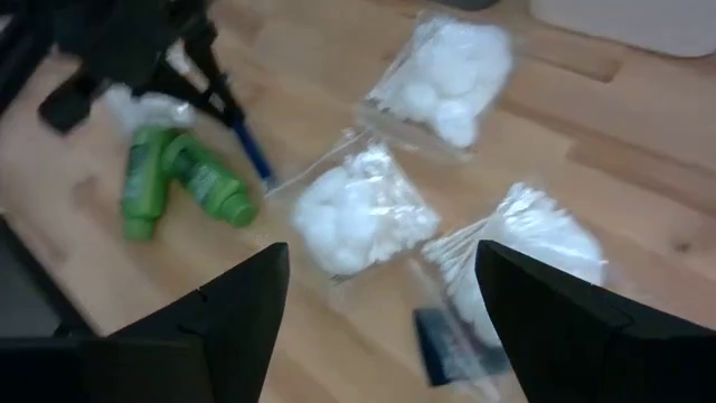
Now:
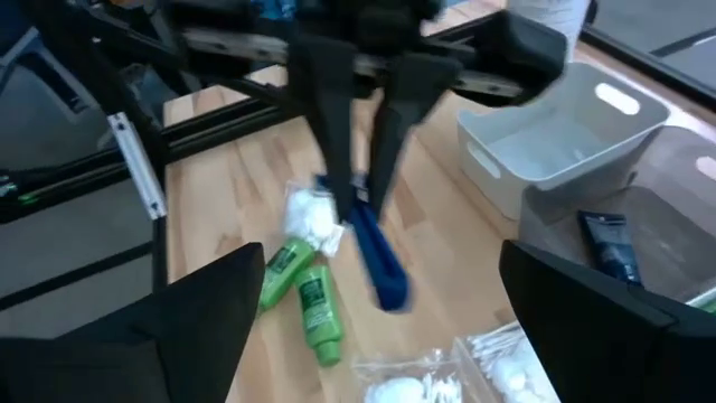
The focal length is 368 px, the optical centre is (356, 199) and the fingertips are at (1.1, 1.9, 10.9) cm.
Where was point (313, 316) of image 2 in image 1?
[198, 186]
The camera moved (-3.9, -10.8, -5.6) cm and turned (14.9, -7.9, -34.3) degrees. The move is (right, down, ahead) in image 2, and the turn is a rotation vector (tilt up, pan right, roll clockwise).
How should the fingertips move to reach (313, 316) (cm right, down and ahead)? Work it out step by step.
Match in image 1: (198, 186)
Lens distortion: small
Without the rotation = (198, 186) rotated by (-14.9, 7.9, 34.3) degrees = (259, 207)
Parallax in y = 207 - 316 = -109 px
Pixels from centre = 207 - 199 = 8 px
Depth = (focal length · move down - pixels from centre · move ahead) / parallax = (368 · (-10.8) - 8 · (-5.6)) / (-109) = (-3974.4 - (-44.8)) / (-109) = -3929.6 / (-109) = 36.1 cm
Right of the camera = (x - centre x) · depth / focal length = (313 - 356) · 36.1 / 368 = -4.2 cm
Down from the camera = (y - centre y) · depth / focal length = (316 - 199) · 36.1 / 368 = 11.5 cm
From the fingertips = (right, down, depth) - fingertips = (-4.2, 11.5, 36.1) - (1.1, 1.9, 10.9) = (-5.3, 9.6, 25.2) cm
If I closed now, would that point be between the fingertips? no
